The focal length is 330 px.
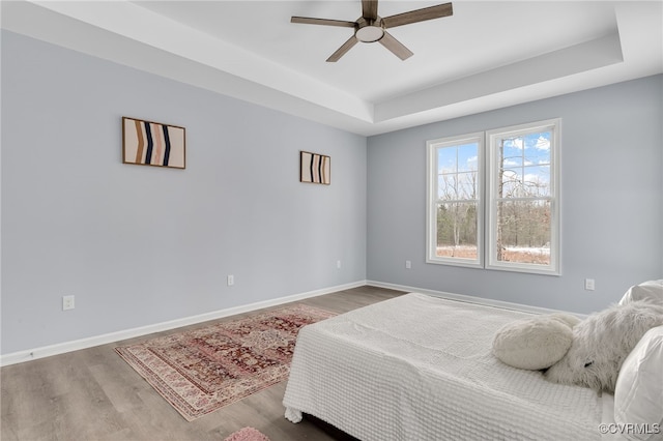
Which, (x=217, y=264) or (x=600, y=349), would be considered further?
(x=217, y=264)

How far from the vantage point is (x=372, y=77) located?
4.02 meters

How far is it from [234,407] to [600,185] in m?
4.11

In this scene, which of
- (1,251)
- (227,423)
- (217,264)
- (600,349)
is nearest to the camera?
(600,349)

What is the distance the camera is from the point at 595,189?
3639 mm

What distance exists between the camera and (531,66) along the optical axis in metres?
3.53

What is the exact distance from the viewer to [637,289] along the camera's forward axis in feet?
5.78

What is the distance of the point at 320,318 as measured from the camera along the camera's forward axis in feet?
12.5

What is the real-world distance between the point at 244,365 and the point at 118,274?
1.56 m

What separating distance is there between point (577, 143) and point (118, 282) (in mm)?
4994

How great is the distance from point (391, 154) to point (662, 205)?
10.8 feet

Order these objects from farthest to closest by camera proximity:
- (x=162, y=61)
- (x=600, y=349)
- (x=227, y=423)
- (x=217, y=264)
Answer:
(x=217, y=264) → (x=162, y=61) → (x=227, y=423) → (x=600, y=349)

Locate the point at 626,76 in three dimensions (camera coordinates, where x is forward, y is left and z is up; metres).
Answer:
(3.34, -2.94, 1.44)

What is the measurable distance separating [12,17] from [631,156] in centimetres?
552

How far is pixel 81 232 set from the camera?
2916 mm

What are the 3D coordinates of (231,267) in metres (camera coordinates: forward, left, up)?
(3.97, 1.19, -0.56)

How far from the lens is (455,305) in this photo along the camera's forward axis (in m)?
2.46

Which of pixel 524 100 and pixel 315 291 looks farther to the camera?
pixel 315 291

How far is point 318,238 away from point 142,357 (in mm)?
2812

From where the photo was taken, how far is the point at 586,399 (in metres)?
1.18

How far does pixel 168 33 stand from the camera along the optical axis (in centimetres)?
286

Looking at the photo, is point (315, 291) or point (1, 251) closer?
point (1, 251)

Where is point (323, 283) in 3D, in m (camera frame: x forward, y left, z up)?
(5.12, 0.12, -0.96)
